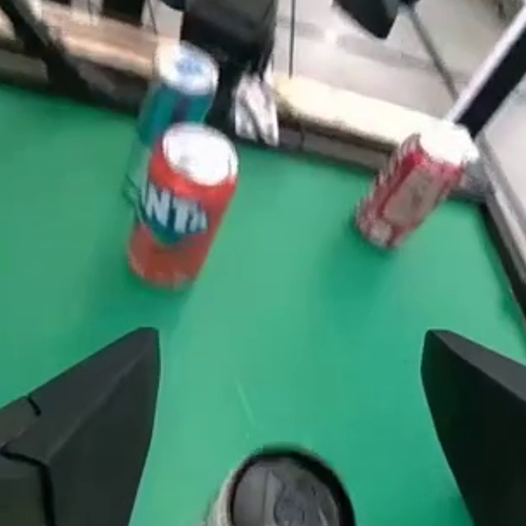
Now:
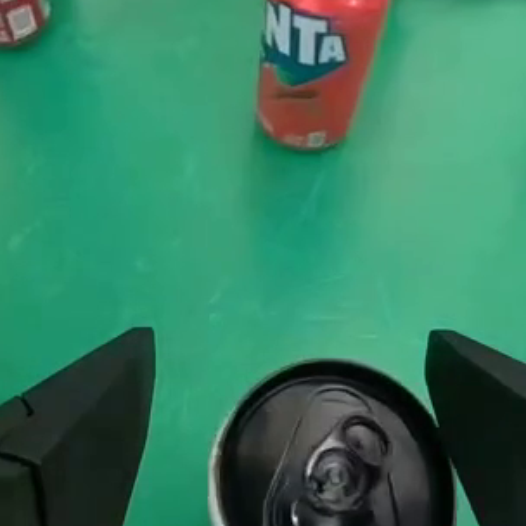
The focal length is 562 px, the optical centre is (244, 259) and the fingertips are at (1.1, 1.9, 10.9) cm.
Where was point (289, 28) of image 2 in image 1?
[169, 207]
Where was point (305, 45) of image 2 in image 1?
[179, 219]
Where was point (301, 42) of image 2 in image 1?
[177, 217]
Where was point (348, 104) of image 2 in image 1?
[203, 255]
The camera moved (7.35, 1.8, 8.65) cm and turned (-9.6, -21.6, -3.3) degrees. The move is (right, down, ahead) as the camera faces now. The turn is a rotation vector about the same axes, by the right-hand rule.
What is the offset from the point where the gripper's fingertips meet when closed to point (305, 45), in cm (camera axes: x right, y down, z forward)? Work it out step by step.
In image 1: (179, 219)
Lens distortion: small
Without the rotation = (179, 219) rotated by (9.6, 21.6, 3.3) degrees = (402, 121)
Disparity in x = 402 - 305 = 97 px
Pixels from centre = 402 - 244 = 158 px
Depth = (focal length * move right - pixels from centre * move ahead) / disparity = (562 * 7.35 - 158 * 8.65) / 97 = (4130.7 - 1366.7) / 97 = 2764 / 97 = 28.5 cm
Right of the camera = (x - centre x) * depth / focal length = (305 - 244) * 28.5 / 562 = 3.1 cm
Down from the camera = (y - centre y) * depth / focal length = (45 - 259) * 28.5 / 562 = -10.9 cm
From the fingertips = (right, down, depth) - fingertips = (3.1, -10.9, 28.5) - (1.1, 1.9, 10.9) = (2.0, -12.8, 17.6) cm
Is that point where the fingertips would close? no
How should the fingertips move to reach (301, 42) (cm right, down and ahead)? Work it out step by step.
In image 1: (177, 217)
Lens distortion: small
Without the rotation = (177, 217) rotated by (9.6, 21.6, 3.3) degrees = (400, 119)
Disparity in x = 400 - 301 = 99 px
Pixels from centre = 400 - 244 = 156 px
Depth = (focal length * move right - pixels from centre * move ahead) / disparity = (562 * 7.35 - 156 * 8.65) / 99 = (4130.7 - 1349.4) / 99 = 2781.3 / 99 = 28.1 cm
Right of the camera = (x - centre x) * depth / focal length = (301 - 244) * 28.1 / 562 = 2.9 cm
Down from the camera = (y - centre y) * depth / focal length = (42 - 259) * 28.1 / 562 = -10.9 cm
From the fingertips = (right, down, depth) - fingertips = (2.9, -10.9, 28.1) - (1.1, 1.9, 10.9) = (1.8, -12.8, 17.2) cm
Is that point where the fingertips would close? no
